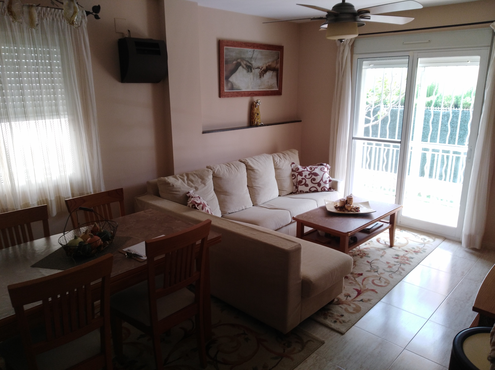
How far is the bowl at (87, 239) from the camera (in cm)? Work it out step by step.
Opposite edges: (62, 247), (117, 225)
Real size ≈ 35.4 cm
Size in pixels = sqrt((117 - 62)^2 + (247 - 225)^2) = 59 px
Focal length ≈ 370 px
Distance = focal length * real size / size in pixels = 370 * 35.4 / 59 = 222.0 cm
